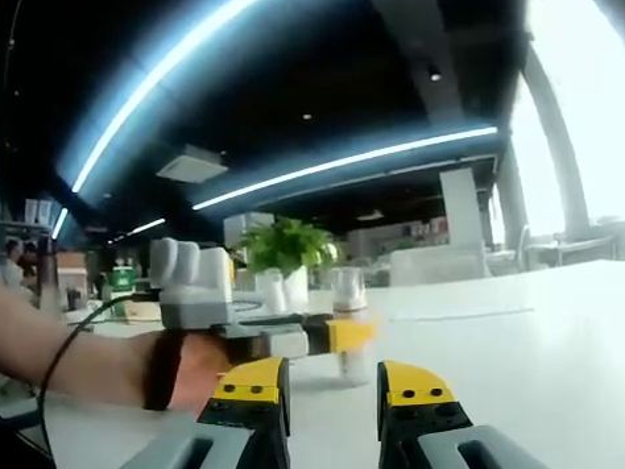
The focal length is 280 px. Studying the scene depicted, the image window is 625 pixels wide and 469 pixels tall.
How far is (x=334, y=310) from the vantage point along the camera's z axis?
266 mm

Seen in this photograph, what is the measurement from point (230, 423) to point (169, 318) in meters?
0.16

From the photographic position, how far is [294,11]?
1709 millimetres

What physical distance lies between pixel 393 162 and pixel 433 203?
4.396ft

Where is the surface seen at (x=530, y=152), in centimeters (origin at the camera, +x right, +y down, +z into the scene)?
(254.7, -98.4, 246.7)

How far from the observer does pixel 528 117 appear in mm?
2282

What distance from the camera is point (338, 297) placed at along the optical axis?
267 millimetres

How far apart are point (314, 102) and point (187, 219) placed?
385.7cm

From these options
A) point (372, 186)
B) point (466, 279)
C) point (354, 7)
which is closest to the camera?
point (466, 279)

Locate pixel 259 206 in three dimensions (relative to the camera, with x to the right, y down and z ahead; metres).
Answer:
(-1.069, -0.559, 5.513)

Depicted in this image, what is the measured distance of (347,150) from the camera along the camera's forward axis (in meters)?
3.94

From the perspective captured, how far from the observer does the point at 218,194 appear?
16.022 ft

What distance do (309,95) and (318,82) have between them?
0.723ft

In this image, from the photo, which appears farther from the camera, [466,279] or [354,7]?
[354,7]

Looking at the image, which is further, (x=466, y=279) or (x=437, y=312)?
(x=466, y=279)

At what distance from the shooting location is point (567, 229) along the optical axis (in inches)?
67.37

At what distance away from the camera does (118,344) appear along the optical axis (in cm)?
18.6

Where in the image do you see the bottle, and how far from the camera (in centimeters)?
(354,368), 26.0 centimeters
